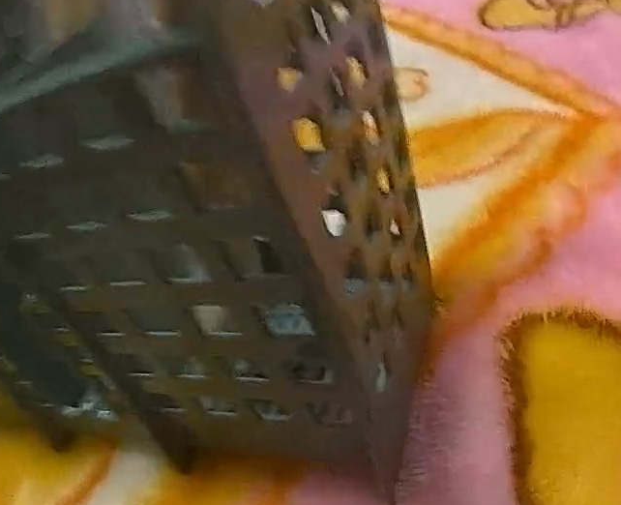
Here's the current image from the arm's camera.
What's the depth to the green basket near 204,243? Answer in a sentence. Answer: The distance between the lens and the green basket near 204,243 is 3.5 in.
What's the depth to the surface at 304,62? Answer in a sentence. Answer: The distance between the lens and the surface at 304,62 is 3.4 in.
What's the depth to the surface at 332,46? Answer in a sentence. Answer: The distance between the lens and the surface at 332,46 is 3.8 in.
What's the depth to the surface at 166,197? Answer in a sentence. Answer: The distance between the lens and the surface at 166,197 is 3.3 in.
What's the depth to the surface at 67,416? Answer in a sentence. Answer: The distance between the lens and the surface at 67,416 is 6.2 in.
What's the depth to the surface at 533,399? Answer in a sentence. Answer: The distance between the lens and the surface at 533,399 is 5.2 in.
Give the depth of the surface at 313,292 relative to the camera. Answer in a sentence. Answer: The picture puts the surface at 313,292 at a depth of 3.6 in.
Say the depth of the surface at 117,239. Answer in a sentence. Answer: The range from the camera to the surface at 117,239 is 3.7 in.
